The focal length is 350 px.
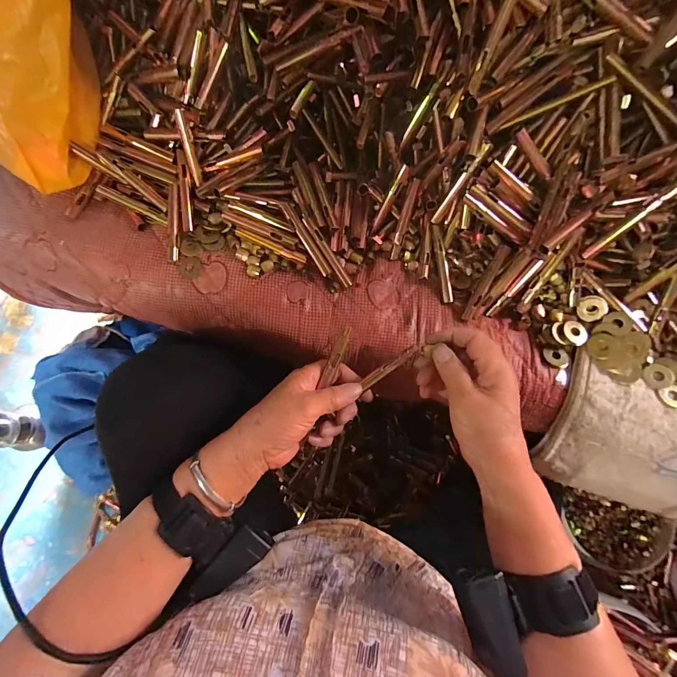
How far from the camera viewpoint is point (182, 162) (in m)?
0.361

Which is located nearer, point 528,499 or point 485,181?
point 528,499

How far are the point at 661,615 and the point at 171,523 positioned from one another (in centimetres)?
96.6

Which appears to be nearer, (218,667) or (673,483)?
(218,667)

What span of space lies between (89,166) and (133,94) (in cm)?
8.9

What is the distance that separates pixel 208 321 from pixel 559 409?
382 millimetres

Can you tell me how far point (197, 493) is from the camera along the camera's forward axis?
0.880 ft

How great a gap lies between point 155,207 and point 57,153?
9.5 cm

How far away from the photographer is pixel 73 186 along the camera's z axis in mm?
346

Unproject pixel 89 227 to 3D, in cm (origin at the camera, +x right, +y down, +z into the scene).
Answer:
(-27.4, -12.2, 36.6)

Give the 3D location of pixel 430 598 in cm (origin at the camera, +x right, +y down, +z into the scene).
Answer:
(8.5, 24.6, 34.0)

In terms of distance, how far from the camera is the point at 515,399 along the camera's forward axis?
0.951 feet

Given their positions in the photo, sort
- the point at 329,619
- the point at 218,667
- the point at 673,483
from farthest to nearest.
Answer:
the point at 673,483 > the point at 329,619 > the point at 218,667

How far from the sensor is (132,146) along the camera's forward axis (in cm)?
37.1

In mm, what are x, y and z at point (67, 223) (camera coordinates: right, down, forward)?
(-298, -127, 363)

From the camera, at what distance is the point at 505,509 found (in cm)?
27.9

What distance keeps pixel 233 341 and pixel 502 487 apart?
299 millimetres

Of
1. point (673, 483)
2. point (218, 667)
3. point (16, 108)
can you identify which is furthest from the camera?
point (673, 483)

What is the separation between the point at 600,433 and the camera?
0.367 meters

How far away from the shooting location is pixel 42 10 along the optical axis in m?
0.274

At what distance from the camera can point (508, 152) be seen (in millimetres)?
353

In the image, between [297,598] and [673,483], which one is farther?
[673,483]

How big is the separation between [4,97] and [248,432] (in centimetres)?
36.6
